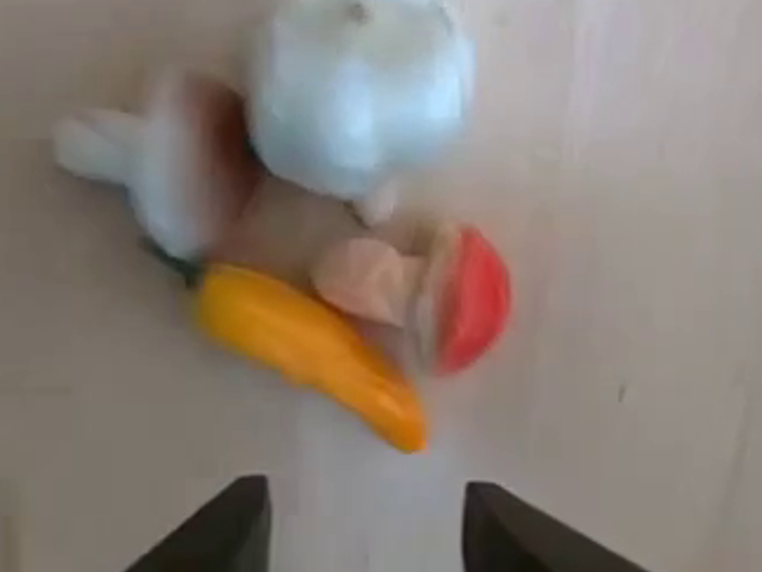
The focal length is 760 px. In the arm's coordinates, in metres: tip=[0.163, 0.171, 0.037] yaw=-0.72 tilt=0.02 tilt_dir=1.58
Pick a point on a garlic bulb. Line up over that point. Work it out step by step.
Garlic bulb: at (363, 64)
Going straight down, the gripper lands at: (363, 424)
Gap right in the image ~ -0.003 m
Gap up in the image ~ 0.060 m
Image right, in the arm's axes = (cos(yaw), sin(yaw)) = (cos(-0.72), sin(-0.72)) = (0.752, -0.659)
Image up, in the arm's axes = (-sin(yaw), cos(yaw)) = (0.659, 0.752)
Move = gap right * image right + gap up * image up = -0.003 * (0.752, -0.659) + 0.060 * (0.659, 0.752) = (0.037, 0.047) m
Goal = tip + move = (0.163, 0.171) + (0.037, 0.047) = (0.200, 0.218) m
Distance to move = sqrt(0.037**2 + 0.047**2) = 0.060 m
Already lined up (within 0.02 m)? 0.060 >= 0.02, so no
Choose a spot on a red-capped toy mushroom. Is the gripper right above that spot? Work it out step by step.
Red-capped toy mushroom: at (436, 293)
Going straight down, the gripper lands at: (363, 424)
Gap right in the image ~ 0.010 m
Gap up in the image ~ 0.026 m
Image right, in the arm's axes = (cos(yaw), sin(yaw)) = (cos(-0.72), sin(-0.72)) = (0.752, -0.659)
Image up, in the arm's axes = (-sin(yaw), cos(yaw)) = (0.659, 0.752)
Move = gap right * image right + gap up * image up = 0.010 * (0.752, -0.659) + 0.026 * (0.659, 0.752) = (0.025, 0.013) m
Goal = tip + move = (0.163, 0.171) + (0.025, 0.013) = (0.188, 0.184) m
Distance to move = sqrt(0.025**2 + 0.013**2) = 0.028 m
Lined up (within 0.02 m)? 0.028 >= 0.02, so no
